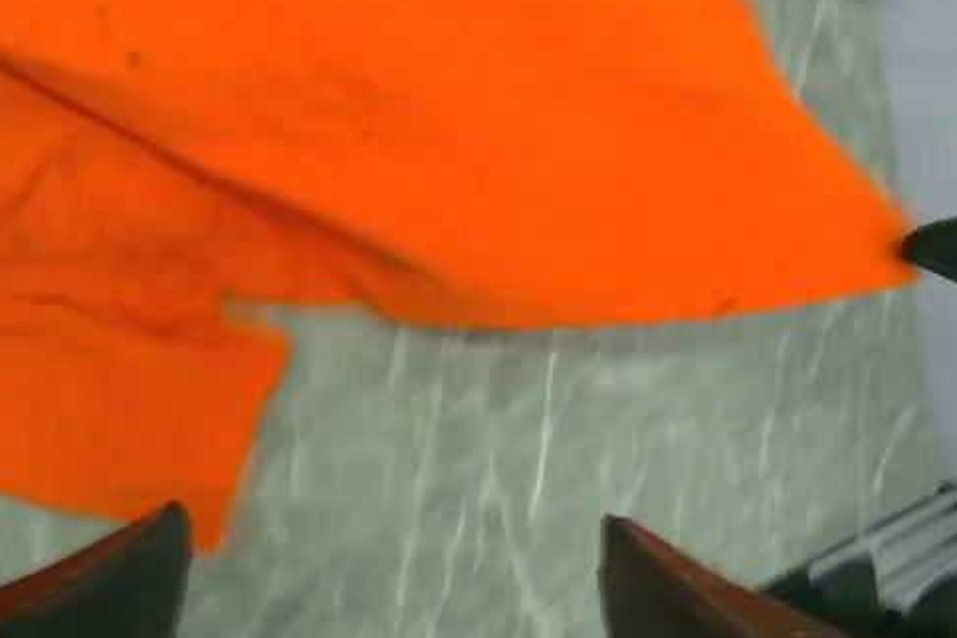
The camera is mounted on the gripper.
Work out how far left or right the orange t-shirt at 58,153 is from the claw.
Approximately 147 millimeters to the left.
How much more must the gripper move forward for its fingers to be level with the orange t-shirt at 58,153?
208 millimeters ahead.
